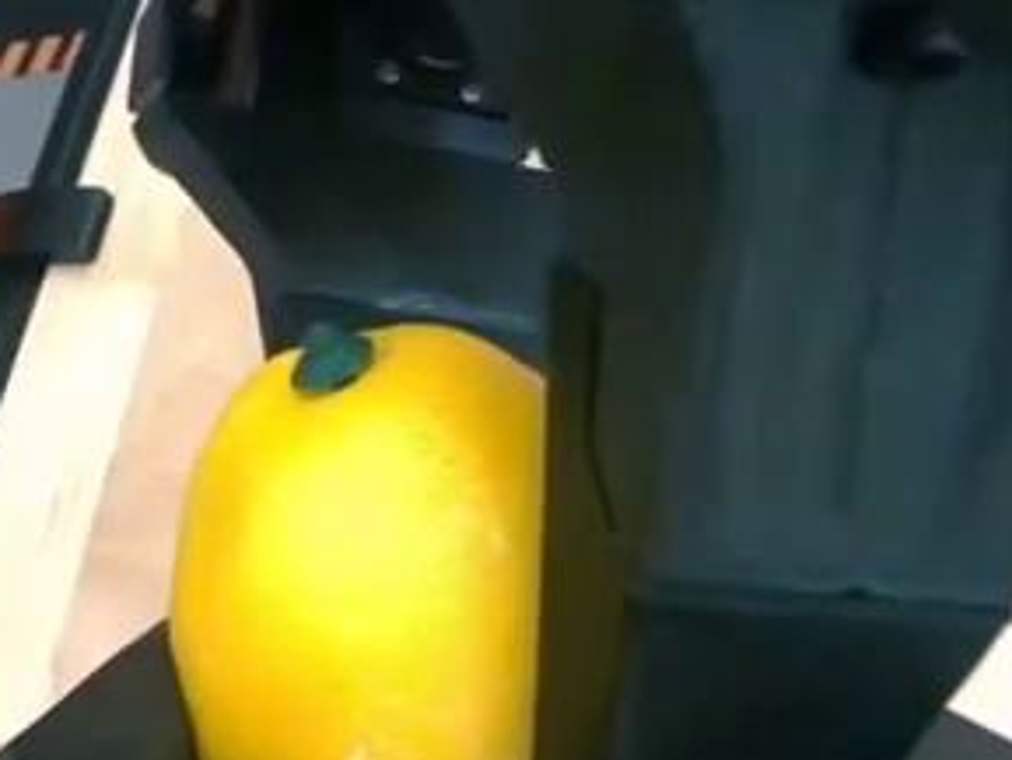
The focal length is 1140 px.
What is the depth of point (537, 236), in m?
0.139
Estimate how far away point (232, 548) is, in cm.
8.4
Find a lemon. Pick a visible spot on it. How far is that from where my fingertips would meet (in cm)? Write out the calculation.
Where the fingertips would meet: at (514, 665), depth ≈ 10.9 cm
Lemon: at (355, 579), depth ≈ 7.9 cm
Forward = object depth - fingertip depth = 7.9 - 10.9 = -3.0 cm
Right of the fingertips ≈ -1.4 cm
Down from the fingertips ≈ -1.1 cm
Straight-line distance = √(forward² + right² + down²) = √((-3.0)² + (-1.4)² + (-1.1)²) = 3.5 cm
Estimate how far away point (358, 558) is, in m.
0.079
